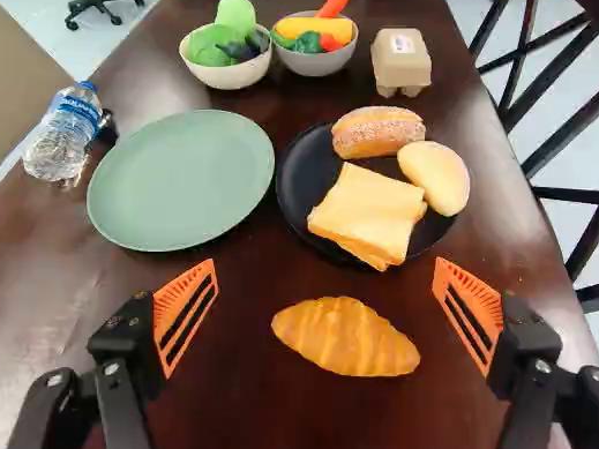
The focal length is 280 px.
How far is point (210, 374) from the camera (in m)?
0.27
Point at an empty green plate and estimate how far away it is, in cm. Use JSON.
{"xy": [182, 182], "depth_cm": 38.9}
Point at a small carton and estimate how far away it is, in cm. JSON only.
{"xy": [401, 59], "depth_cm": 46.4}
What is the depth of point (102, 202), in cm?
36.5
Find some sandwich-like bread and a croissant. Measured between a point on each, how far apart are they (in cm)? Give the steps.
Sandwich-like bread: at (366, 212), depth ~ 31.7 cm
Croissant: at (346, 337), depth ~ 24.8 cm
Offset across the image ~ 11.2 cm
Depth offset = 31.7 - 24.8 = 6.9 cm
Total distance = sqrt(offset across the image**2 + depth offset**2) = sqrt(11.2**2 + 6.9**2) = 13.2 cm
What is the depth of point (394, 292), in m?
0.31
